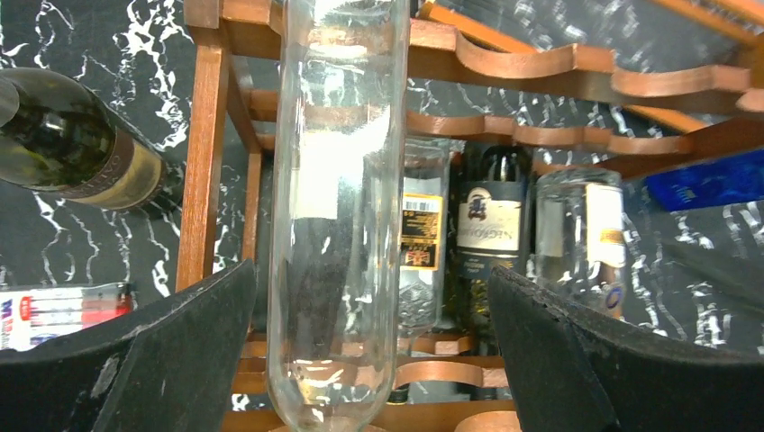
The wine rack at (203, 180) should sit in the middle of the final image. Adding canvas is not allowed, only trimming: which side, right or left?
right
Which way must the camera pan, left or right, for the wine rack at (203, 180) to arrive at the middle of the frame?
left
